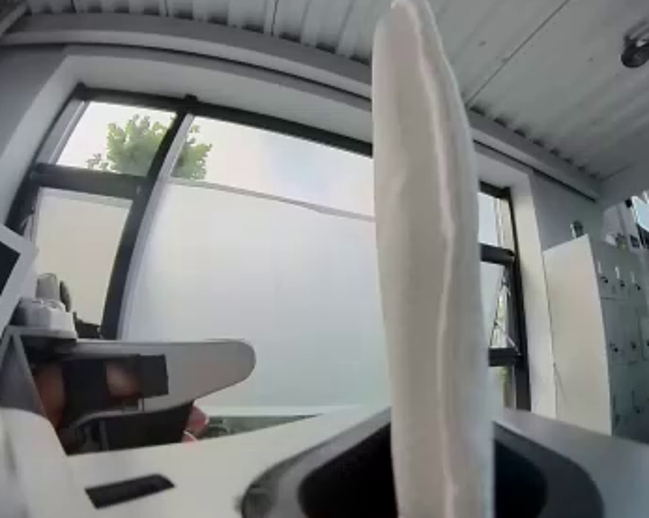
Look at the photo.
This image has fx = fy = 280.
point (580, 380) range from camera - 104 centimetres
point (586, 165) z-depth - 153 centimetres
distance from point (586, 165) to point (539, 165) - 54 centimetres
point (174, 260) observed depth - 151 centimetres
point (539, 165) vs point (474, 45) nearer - point (474, 45)
